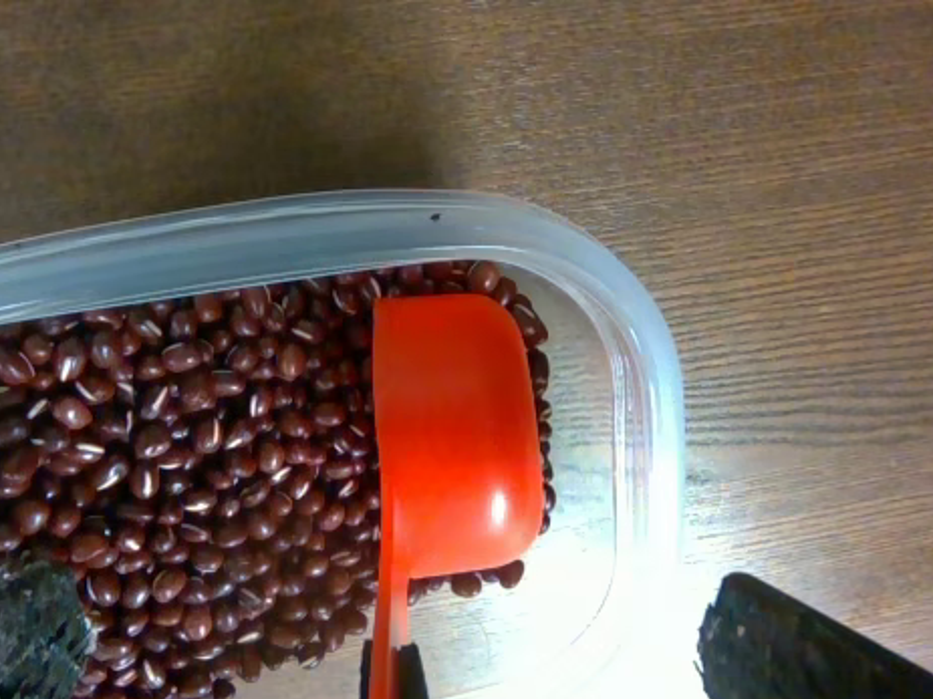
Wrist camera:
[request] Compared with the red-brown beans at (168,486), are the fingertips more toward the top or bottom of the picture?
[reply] bottom
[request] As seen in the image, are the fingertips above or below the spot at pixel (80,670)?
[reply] above
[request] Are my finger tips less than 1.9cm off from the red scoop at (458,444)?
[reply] no
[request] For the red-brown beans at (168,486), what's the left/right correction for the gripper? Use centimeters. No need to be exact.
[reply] left by 5cm
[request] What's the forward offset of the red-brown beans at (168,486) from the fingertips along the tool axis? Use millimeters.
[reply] roughly 38mm
